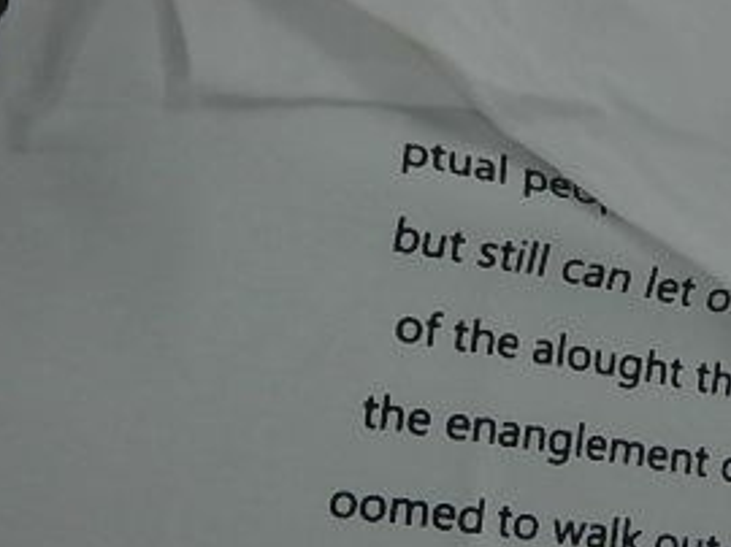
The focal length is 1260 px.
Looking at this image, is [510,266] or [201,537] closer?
[201,537]

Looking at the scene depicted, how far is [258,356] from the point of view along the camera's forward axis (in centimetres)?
31.3

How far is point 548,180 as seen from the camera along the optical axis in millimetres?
333

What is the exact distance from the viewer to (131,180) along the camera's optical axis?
31.0 cm

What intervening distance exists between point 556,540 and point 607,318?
0.06 metres

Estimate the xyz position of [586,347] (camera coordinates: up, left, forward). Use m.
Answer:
(-0.020, -0.059, 0.332)

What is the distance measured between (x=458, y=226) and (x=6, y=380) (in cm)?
11.5

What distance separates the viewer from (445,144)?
0.33 metres

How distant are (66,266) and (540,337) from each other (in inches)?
4.70

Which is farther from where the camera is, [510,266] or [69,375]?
[510,266]

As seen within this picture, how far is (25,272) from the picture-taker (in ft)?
0.99

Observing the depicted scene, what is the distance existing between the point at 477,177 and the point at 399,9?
0.158 ft

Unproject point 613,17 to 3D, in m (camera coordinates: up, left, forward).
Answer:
(0.070, -0.068, 0.340)

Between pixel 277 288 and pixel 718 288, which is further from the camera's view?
pixel 718 288

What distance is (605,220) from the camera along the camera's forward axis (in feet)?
1.10

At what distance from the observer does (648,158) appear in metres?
0.34

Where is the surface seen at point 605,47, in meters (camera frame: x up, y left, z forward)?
(0.062, -0.065, 0.338)

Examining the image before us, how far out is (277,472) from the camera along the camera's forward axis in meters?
0.31

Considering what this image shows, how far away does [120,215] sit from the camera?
309mm

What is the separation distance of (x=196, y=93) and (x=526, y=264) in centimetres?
9.5
